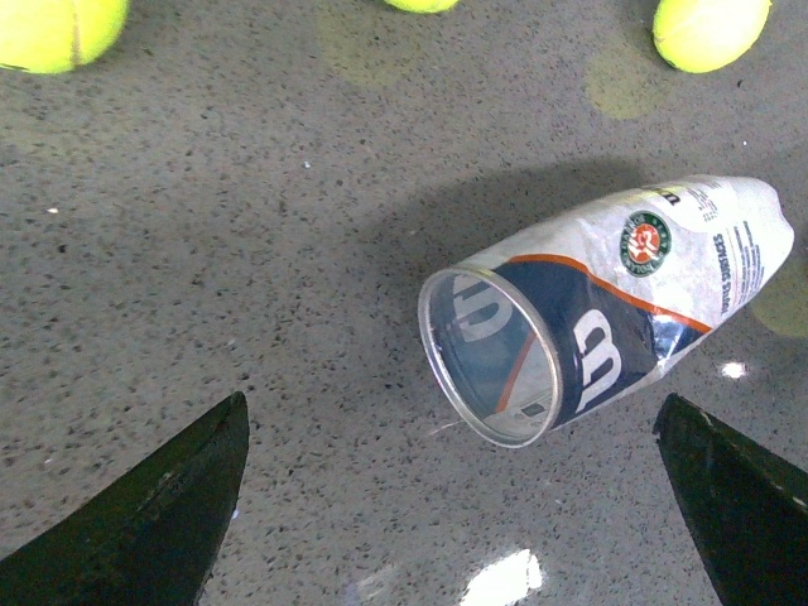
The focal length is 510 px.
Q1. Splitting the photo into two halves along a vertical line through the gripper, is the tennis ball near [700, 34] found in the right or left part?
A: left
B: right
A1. B

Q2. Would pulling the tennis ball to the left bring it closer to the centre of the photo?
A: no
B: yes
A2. B

